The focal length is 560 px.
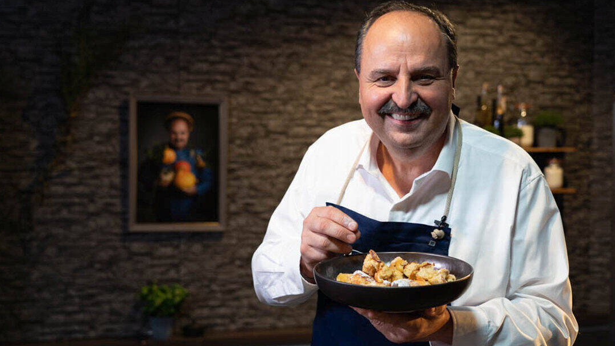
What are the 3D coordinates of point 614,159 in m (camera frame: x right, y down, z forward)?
(1.74, -0.07, 3.12)

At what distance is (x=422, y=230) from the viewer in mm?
1287

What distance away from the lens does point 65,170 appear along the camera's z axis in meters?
3.84

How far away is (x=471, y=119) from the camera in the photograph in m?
4.51

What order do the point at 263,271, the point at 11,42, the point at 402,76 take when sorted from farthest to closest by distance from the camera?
1. the point at 11,42
2. the point at 263,271
3. the point at 402,76

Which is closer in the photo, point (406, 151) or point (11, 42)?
point (406, 151)

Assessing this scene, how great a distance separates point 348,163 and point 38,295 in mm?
3181

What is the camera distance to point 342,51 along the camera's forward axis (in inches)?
168

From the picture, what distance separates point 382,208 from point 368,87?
1.06 ft

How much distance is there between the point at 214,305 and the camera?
4075 mm

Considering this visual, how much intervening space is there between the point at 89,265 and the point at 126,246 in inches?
10.7

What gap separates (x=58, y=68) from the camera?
3.84 meters

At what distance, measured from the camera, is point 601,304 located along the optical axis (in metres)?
4.63

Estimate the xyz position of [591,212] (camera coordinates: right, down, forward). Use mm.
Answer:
(2398, 332, 4652)

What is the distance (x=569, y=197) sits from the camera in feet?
15.2

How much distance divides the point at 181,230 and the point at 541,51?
326cm

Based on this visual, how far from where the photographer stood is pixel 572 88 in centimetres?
468

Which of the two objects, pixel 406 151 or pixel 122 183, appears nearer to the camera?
pixel 406 151

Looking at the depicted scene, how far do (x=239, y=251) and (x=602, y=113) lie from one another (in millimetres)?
3221

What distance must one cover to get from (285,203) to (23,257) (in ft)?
9.74

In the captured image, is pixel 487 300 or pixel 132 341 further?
pixel 132 341

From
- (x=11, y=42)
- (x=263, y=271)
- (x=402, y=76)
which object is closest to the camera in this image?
(x=402, y=76)

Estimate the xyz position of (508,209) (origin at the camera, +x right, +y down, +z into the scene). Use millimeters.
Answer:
(453, 83, 1243)
